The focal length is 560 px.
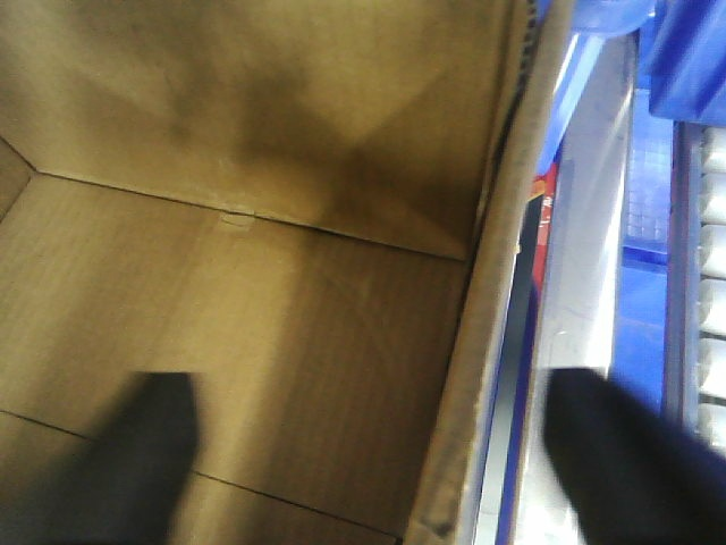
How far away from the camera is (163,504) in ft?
0.290

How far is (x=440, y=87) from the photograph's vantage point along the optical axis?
8.26 inches

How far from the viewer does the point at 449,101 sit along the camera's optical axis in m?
0.216

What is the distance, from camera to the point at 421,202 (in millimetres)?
287

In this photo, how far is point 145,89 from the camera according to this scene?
0.872 feet

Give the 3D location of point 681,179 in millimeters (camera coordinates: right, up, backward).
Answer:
(207, 48, -369)

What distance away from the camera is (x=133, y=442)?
0.283 feet

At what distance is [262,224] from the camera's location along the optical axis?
1.123 feet

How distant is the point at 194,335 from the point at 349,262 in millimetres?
96

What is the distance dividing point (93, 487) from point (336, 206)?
0.244m

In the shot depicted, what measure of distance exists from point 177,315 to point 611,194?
0.263 m

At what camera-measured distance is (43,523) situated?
0.070 meters

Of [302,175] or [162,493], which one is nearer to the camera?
[162,493]

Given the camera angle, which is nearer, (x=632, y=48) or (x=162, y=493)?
(x=162, y=493)

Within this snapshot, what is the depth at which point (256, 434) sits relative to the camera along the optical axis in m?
0.287

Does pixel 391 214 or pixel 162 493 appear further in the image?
pixel 391 214

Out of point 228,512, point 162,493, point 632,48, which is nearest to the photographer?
point 162,493

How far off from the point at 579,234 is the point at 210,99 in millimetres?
215

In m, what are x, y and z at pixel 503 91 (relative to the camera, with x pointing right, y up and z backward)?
(0.046, 0.053, -0.184)

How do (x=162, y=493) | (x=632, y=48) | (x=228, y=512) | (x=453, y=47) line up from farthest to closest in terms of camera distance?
(x=632, y=48) → (x=228, y=512) → (x=453, y=47) → (x=162, y=493)

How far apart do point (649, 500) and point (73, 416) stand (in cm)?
29.8

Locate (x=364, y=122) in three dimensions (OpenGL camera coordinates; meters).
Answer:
(0.001, 0.057, -0.245)

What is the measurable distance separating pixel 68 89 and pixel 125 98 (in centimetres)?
3.3
